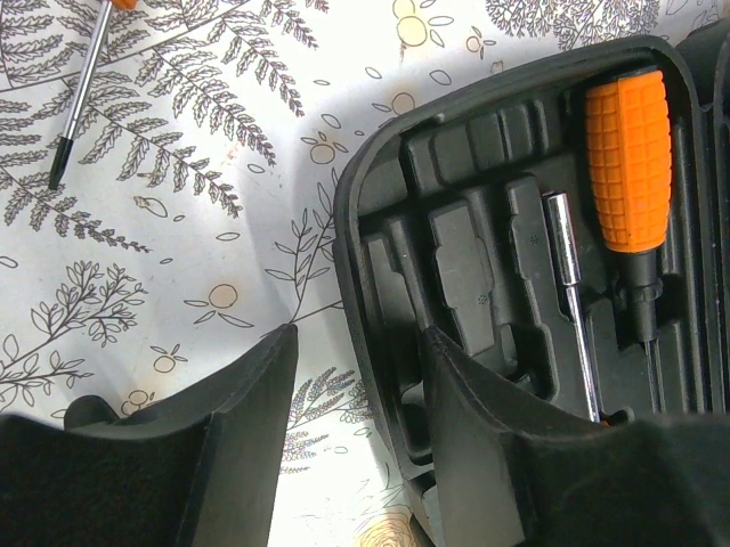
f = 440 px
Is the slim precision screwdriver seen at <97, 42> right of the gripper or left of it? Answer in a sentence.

The slim precision screwdriver seen at <97, 42> is positioned to the gripper's left.

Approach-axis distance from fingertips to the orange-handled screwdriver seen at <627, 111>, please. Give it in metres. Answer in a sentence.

Along the gripper's pointing direction, the orange-handled screwdriver seen at <627, 111> lies ahead of the fingertips by 0.053m.

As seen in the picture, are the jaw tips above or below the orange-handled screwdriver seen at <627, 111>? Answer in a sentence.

The jaw tips appear below the orange-handled screwdriver seen at <627, 111> in the picture.

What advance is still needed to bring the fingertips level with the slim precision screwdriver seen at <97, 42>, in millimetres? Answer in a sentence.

Counting only the direction the gripper points, the slim precision screwdriver seen at <97, 42> is ahead of the jaw tips by 39mm.

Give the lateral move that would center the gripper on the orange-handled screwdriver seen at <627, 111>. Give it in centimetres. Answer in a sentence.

The side offset from the fingertips to the orange-handled screwdriver seen at <627, 111> works out to 8.9cm right.

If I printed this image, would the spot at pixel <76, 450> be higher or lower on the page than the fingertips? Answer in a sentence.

In the image, the spot at pixel <76, 450> appears lower than the fingertips.

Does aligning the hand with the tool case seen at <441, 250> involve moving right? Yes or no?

Yes

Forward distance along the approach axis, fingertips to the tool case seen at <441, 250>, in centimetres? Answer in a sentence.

The axial distance from the jaws to the tool case seen at <441, 250> is 1.2cm.

